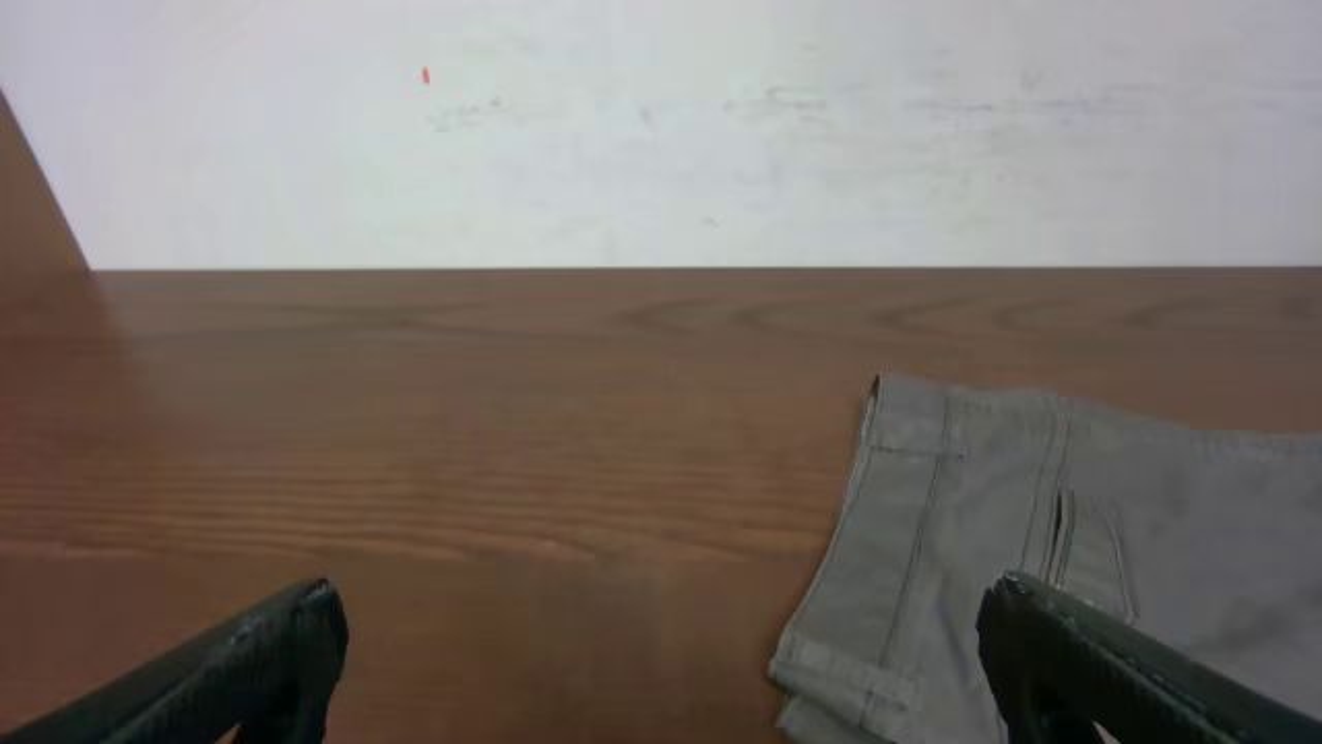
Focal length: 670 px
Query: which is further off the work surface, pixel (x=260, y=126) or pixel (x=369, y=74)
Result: pixel (x=369, y=74)
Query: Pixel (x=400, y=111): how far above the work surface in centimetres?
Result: 13.7
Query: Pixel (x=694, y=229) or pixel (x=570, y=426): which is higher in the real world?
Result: pixel (x=694, y=229)
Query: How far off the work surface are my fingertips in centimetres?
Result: 16.4
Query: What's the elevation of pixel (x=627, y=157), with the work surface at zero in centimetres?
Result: 9.8
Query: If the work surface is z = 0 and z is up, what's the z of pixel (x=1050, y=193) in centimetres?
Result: 6.7
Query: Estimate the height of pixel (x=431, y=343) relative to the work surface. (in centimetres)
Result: 0.0
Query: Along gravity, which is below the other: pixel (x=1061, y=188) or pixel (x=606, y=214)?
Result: pixel (x=606, y=214)
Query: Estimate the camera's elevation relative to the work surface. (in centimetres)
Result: 24.4
